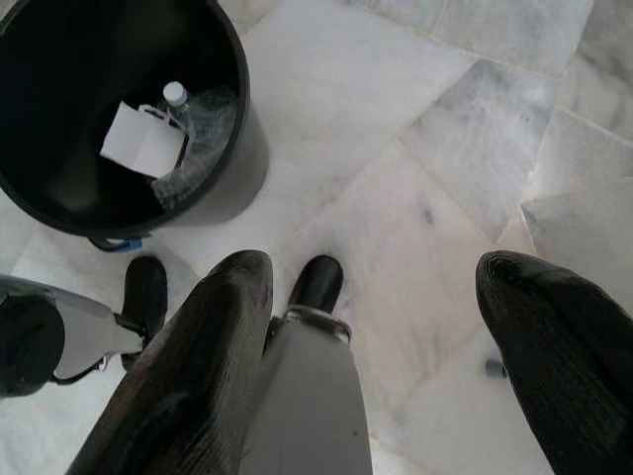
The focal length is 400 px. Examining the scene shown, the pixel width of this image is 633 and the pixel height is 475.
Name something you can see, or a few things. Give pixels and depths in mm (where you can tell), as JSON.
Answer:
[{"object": "white carton", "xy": [141, 140], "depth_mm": 581}, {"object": "clear plastic bottle", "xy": [202, 123]}]

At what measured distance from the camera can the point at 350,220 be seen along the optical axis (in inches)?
26.06

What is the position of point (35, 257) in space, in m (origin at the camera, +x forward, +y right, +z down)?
(0.717, -0.489, 0.042)

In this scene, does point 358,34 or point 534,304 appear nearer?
point 534,304

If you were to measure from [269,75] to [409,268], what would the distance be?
391 mm

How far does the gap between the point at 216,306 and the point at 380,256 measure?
610 millimetres

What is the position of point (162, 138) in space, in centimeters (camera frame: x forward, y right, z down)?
(58.8, -21.7, -14.0)

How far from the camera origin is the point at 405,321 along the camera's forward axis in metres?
0.66

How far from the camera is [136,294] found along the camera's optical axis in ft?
2.08

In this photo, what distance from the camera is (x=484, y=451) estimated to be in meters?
0.66

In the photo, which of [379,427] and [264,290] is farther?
[379,427]

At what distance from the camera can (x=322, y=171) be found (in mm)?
658

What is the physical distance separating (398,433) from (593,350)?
0.69 meters

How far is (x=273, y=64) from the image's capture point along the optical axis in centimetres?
65.9

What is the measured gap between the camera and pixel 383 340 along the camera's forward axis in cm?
66.7

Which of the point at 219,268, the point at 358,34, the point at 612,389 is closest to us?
the point at 612,389

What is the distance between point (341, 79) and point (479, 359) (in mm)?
508

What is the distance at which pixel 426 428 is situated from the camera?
2.186ft
